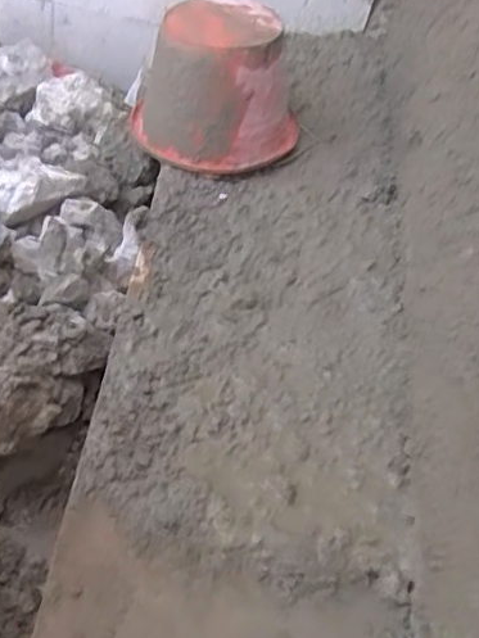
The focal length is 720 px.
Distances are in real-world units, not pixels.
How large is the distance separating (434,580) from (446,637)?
5.2 cm

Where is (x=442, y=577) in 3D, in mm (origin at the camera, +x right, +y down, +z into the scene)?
(165, 215, 631)

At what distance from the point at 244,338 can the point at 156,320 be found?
4.05 inches

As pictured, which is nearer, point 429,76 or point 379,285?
point 379,285

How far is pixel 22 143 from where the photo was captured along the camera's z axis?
3.505 ft

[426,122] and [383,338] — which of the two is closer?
[383,338]

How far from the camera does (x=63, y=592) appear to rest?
0.59 meters

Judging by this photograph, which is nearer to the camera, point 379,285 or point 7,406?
point 7,406

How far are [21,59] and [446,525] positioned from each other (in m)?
1.04

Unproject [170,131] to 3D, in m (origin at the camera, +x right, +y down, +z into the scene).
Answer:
(-0.099, -0.261, 0.995)

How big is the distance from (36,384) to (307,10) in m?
1.00

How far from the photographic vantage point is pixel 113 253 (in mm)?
909

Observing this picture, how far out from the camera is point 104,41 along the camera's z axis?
1.45 metres

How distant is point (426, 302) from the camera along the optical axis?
81.9cm

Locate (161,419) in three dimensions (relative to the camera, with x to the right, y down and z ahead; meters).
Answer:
(-0.082, 0.102, 0.732)

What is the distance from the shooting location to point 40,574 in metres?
0.70

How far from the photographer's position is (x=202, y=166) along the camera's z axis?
992mm

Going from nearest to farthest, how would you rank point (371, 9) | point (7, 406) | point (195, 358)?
1. point (7, 406)
2. point (195, 358)
3. point (371, 9)

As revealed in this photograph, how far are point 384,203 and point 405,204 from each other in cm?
3.1

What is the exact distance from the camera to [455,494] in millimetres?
636

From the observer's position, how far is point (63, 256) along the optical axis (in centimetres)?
84.8

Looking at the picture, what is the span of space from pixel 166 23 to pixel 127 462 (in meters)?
0.59

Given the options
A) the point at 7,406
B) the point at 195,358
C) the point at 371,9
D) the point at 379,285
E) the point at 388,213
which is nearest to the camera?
the point at 7,406
